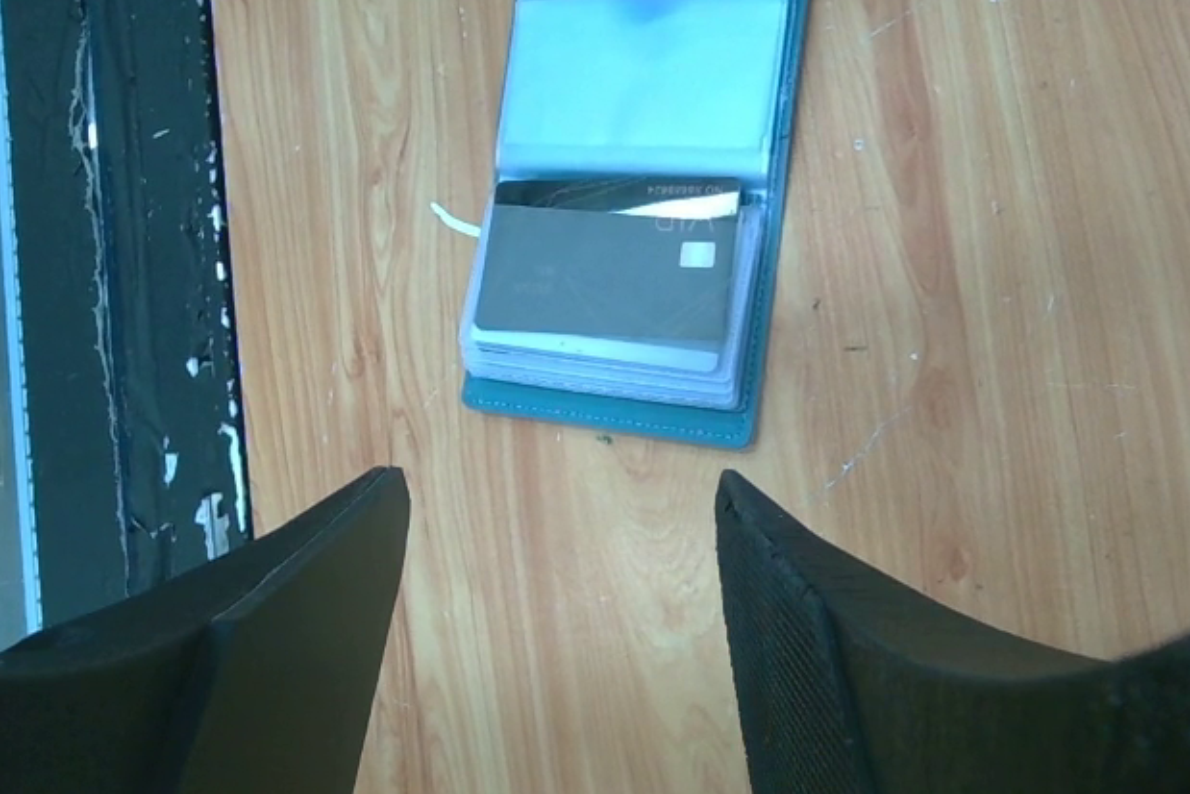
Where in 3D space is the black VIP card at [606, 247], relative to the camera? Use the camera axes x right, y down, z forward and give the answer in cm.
[0.7, -4.4, 27.3]
